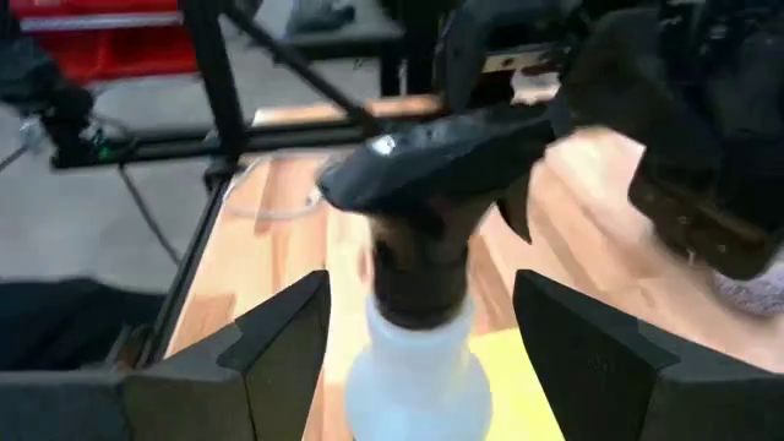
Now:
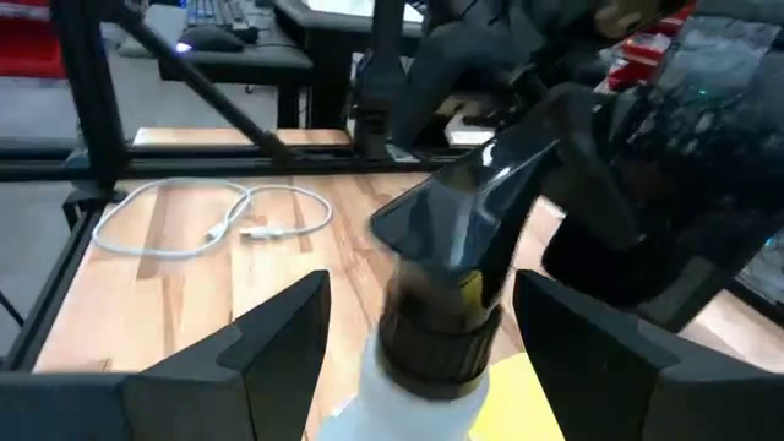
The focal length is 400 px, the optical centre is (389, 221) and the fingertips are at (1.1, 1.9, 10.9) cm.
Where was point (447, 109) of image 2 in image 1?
[494, 67]
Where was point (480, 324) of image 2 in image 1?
[455, 259]
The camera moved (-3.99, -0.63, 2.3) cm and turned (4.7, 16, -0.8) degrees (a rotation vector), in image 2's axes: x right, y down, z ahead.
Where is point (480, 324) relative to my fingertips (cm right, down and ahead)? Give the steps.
In image 1: (455, 259)
Lens distortion: small
Corrected for the turn = (455, 259) rotated by (-4.7, -16, 0.8) degrees = (342, 292)
Disparity in x = 342 - 480 = -138 px
Pixels from centre = 342 - 389 = -47 px
Depth = (focal length * move right - pixels from centre * move ahead) / disparity = (400 * (-3.99) - (-47) * 2.3) / (-138) = (-1596 - (-108.1)) / (-138) = -1487.9 / (-138) = 10.8 cm
Right of the camera = (x - centre x) * depth / focal length = (480 - 389) * 10.8 / 400 = 2.5 cm
Down from the camera = (y - centre y) * depth / focal length = (324 - 221) * 10.8 / 400 = 2.8 cm
Offset = (right, down, depth) - fingertips = (2.5, 2.8, 10.8) - (1.1, 1.9, 10.9) = (1.4, 0.9, -0.1) cm
Would the fingertips close on that exact spot? yes
